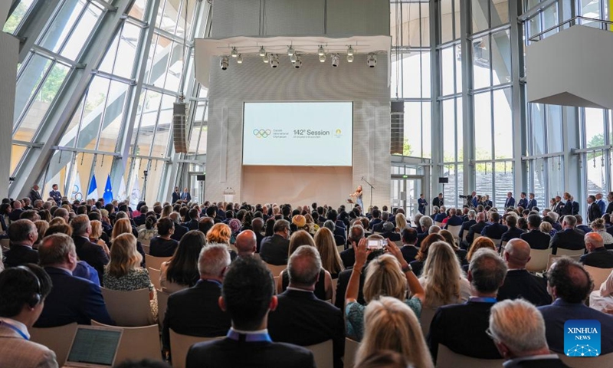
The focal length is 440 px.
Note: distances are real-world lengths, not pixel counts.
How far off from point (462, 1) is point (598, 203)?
12.3 m

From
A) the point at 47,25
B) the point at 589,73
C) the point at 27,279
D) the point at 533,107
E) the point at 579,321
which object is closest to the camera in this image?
the point at 27,279

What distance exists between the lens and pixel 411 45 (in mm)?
22281

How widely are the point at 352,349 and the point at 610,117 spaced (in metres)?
13.8

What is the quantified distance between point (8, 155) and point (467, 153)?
668 inches

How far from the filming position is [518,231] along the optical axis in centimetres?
714

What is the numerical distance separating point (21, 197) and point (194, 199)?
360 inches

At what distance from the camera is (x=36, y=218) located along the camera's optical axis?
21.2 ft

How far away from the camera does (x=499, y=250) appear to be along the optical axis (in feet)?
23.5

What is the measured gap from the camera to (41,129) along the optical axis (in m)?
14.5

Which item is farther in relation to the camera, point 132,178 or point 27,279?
point 132,178

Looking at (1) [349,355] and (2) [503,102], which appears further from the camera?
(2) [503,102]

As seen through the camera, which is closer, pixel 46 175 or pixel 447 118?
pixel 46 175

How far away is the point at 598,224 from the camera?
631 cm

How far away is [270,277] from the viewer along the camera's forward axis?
6.07 ft

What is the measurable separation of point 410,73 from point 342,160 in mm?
7691

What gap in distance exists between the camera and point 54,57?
46.1 feet

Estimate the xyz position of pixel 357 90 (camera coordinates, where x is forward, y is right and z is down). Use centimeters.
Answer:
(1792, 205, -378)

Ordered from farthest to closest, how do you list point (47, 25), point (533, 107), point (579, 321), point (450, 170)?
point (450, 170) → point (533, 107) → point (47, 25) → point (579, 321)

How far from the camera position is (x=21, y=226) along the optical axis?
14.6 ft

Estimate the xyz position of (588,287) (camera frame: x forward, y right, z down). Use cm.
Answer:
(251, 159, 59)

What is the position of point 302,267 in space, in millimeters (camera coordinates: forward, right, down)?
(2611, -25, 488)

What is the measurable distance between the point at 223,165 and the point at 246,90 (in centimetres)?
326
